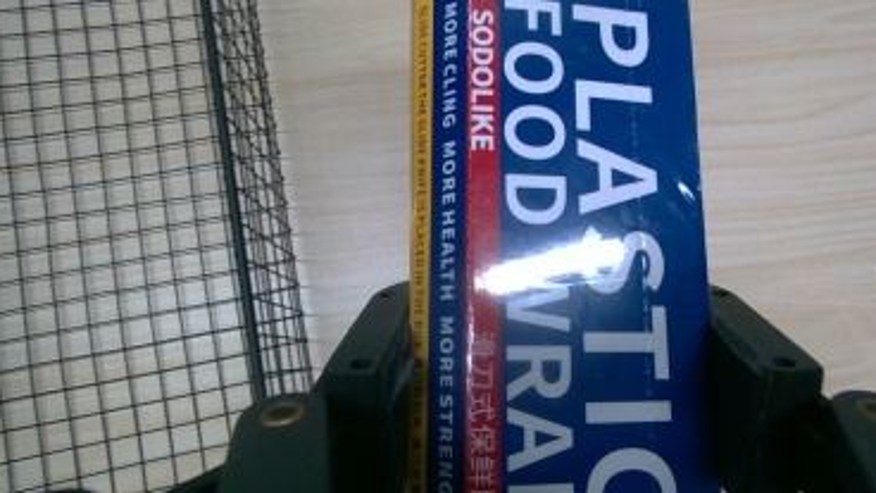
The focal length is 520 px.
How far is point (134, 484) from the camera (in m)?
0.231
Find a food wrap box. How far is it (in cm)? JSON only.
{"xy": [560, 482], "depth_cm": 7.7}
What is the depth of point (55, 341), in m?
0.231
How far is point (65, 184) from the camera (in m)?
0.239
